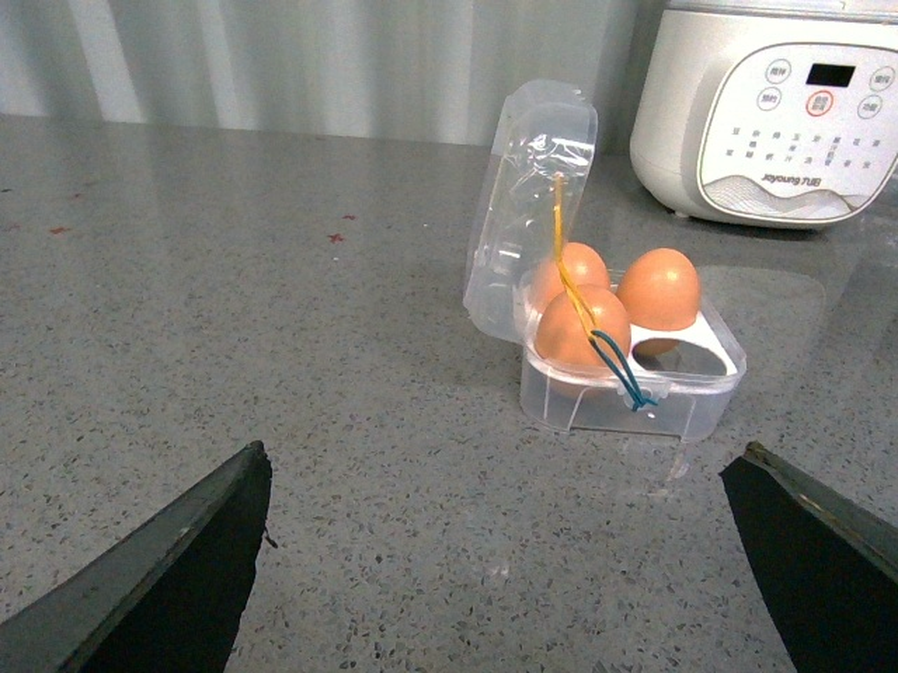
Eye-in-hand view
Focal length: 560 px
end effector to the box @ (633, 379) axial (cm): 11.5
L/R of the box @ (633, 379) w.r.t. gripper: right
